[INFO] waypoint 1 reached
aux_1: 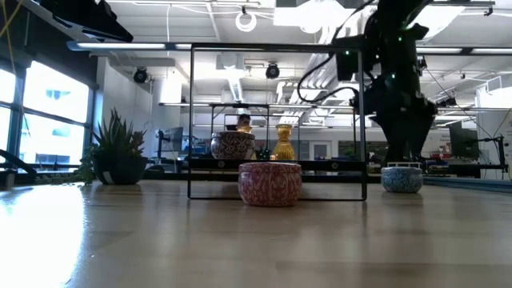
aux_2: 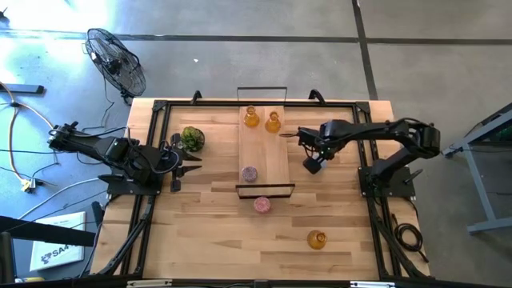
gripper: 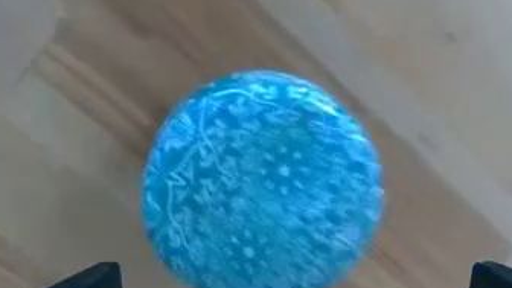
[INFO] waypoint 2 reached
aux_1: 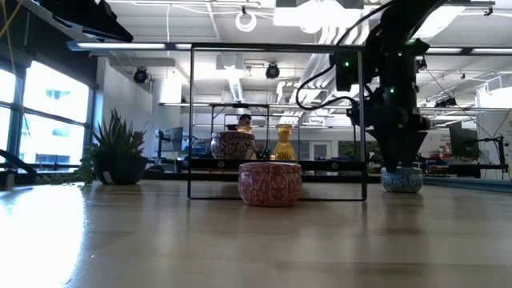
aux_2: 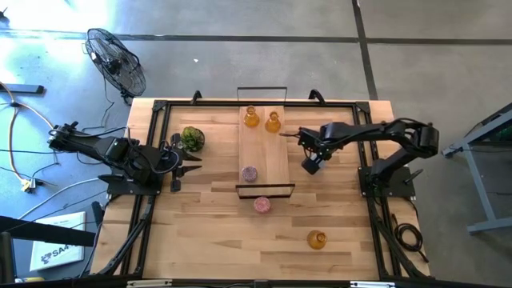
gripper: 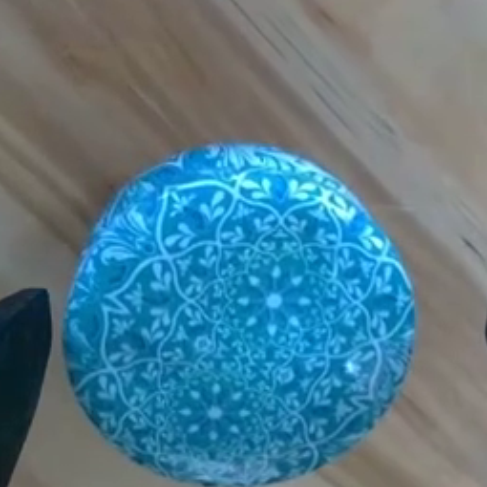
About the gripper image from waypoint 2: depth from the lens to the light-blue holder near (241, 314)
Measured from the camera, the light-blue holder near (241, 314) is 104 millimetres away.
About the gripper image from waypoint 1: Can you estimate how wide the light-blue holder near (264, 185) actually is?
The light-blue holder near (264, 185) measures 62 millimetres across.
